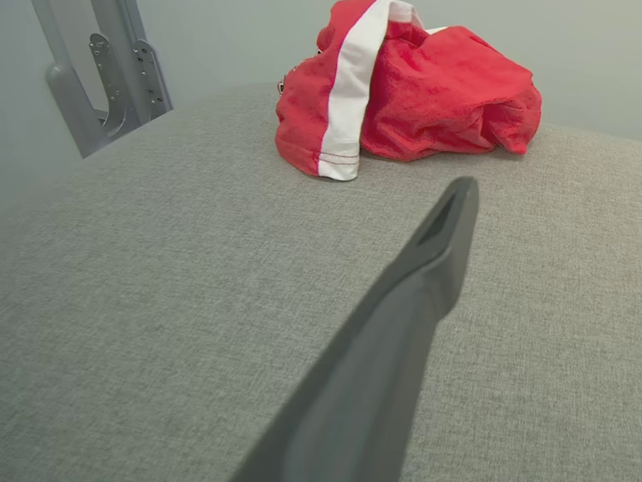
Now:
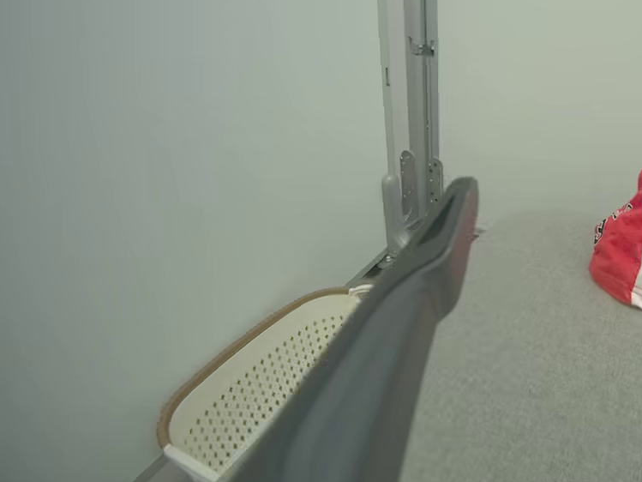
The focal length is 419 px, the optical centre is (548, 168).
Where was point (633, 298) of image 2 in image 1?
[322, 168]
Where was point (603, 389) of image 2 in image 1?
[237, 282]
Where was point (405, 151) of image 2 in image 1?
[95, 34]
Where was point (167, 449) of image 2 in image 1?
out of view
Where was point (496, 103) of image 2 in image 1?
out of view
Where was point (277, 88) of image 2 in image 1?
out of view
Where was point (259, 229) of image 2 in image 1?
out of view
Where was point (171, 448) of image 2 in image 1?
out of view
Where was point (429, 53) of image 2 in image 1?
out of view
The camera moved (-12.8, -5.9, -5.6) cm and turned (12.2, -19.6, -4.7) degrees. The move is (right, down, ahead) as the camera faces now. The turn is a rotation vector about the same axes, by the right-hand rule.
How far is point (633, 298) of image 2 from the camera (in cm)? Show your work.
Match in image 1: (322, 168)
Lens distortion: small
Corrected for the turn = (322, 168) rotated by (-12.2, 19.6, 4.7) degrees = (479, 243)
Parallax in x = 479 - 633 = -154 px
Pixels from centre = 479 - 548 = -69 px
Depth = (focal length * move right - pixels from centre * move ahead) / parallax = (419 * (-12.8) - (-69) * (-5.6)) / (-154) = (-5363.2 - 386.4) / (-154) = -5749.6 / (-154) = 37.3 cm
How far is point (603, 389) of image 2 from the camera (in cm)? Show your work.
Match in image 1: (237, 282)
Lens distortion: too large to triangulate
Estimated depth: about 29.4 cm
